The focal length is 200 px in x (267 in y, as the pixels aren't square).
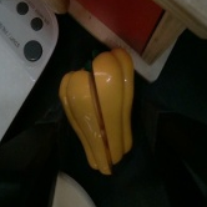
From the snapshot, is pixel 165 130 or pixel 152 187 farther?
pixel 152 187

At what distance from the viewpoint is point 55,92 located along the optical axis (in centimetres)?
15.7

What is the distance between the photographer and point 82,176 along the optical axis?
15.4 cm

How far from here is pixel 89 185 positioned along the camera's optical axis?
0.154 metres

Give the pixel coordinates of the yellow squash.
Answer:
[101,114]

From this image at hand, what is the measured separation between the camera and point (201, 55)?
0.159 meters

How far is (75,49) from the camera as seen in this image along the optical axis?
15.8 cm

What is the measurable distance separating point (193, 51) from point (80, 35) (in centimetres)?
9.3

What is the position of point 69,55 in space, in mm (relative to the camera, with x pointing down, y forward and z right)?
(-29, 157, -28)

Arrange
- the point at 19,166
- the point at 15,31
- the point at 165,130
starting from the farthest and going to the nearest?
the point at 15,31, the point at 165,130, the point at 19,166

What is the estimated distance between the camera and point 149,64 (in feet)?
0.494

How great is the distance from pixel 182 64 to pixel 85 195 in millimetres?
107

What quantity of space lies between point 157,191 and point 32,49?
0.122 m

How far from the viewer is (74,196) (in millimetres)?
142

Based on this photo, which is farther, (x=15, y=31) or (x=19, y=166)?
(x=15, y=31)

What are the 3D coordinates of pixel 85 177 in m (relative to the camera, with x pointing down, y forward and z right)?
(0.043, 0.154, -0.014)

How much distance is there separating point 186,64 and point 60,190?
0.400 ft

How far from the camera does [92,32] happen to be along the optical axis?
15.4 cm
